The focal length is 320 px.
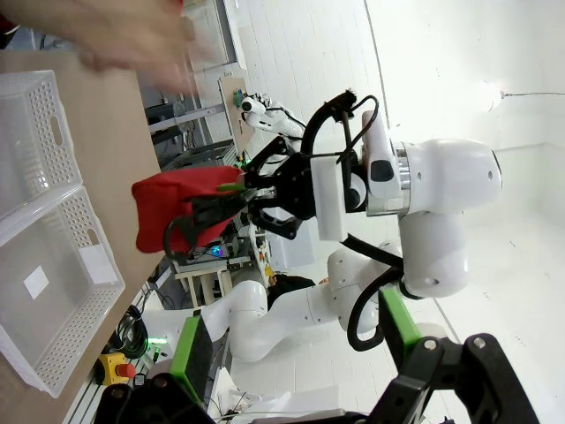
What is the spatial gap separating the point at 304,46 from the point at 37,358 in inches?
161.78

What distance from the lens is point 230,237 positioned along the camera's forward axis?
110.34 inches

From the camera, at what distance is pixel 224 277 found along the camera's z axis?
2.909m

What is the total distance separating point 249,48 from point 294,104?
95.4 cm

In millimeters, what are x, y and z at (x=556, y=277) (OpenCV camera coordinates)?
(3210, 720, 2729)

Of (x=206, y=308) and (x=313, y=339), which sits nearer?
(x=206, y=308)

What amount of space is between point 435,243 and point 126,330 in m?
0.810

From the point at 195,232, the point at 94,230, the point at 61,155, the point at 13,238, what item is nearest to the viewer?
the point at 195,232

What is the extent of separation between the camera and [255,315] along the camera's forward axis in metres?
0.834

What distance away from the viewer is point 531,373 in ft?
6.300

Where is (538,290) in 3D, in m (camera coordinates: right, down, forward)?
(2.865, 0.829, 2.727)

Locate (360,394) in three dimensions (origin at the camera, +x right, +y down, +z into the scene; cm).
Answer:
(64.8, 149.3, 235.8)

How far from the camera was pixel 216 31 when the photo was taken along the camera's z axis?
3.722 m

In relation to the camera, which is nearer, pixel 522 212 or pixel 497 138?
pixel 497 138

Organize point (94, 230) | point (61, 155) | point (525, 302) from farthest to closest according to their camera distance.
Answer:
point (525, 302), point (94, 230), point (61, 155)

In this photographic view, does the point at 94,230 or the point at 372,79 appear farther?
the point at 372,79

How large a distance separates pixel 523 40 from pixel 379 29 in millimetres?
2272

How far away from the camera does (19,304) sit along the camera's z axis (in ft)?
1.160

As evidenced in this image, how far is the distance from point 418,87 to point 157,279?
3751 mm

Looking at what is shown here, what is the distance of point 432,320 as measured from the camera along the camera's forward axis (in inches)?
116.28

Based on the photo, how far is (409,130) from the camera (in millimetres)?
3936

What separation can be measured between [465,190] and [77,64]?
0.773 metres

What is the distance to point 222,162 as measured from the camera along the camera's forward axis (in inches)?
90.25
